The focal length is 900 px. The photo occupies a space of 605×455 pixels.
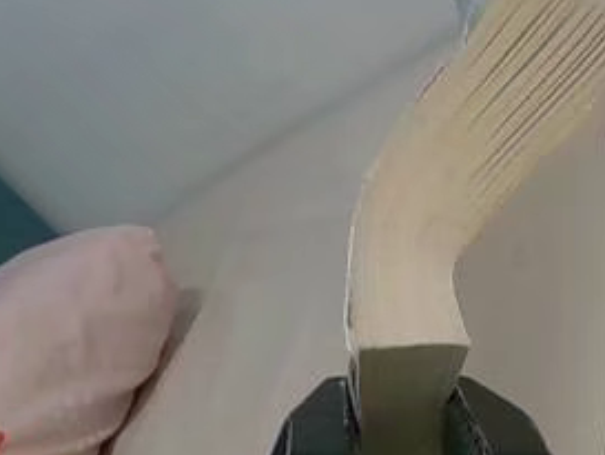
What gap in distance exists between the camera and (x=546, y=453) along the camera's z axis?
3.33 inches

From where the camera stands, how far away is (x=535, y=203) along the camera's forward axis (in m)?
0.157

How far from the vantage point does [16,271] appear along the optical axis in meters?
0.806

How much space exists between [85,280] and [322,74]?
1.204ft

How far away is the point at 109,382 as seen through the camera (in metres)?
0.732

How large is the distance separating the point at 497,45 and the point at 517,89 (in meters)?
0.015

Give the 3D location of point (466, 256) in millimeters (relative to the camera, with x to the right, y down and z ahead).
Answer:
(23, 4, 124)

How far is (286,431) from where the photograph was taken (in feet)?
0.296

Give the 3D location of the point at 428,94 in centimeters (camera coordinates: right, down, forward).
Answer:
(2.2, -2.3, 15.5)

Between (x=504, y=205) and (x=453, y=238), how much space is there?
18mm

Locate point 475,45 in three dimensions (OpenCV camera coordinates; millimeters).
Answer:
(32, -33, 165)

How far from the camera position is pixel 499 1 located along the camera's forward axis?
17.5 cm

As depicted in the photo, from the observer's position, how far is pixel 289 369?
61.0 centimetres

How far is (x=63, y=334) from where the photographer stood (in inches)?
28.83

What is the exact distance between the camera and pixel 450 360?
0.329 ft
